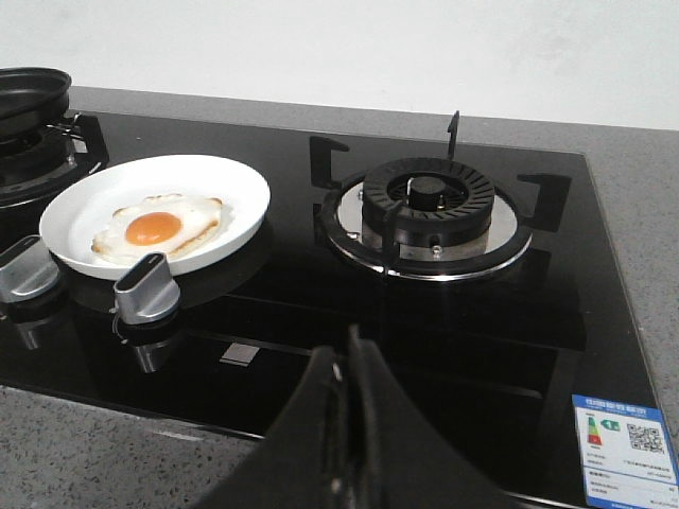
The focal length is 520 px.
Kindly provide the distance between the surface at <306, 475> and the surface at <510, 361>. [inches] 11.1 in
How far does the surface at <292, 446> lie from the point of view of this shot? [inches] 2.9 in
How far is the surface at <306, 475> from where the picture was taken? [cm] 6.8 cm
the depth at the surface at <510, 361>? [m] 0.322 m
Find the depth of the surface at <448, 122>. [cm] 65.8 cm
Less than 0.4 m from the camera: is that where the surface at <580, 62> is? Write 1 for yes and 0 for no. 0
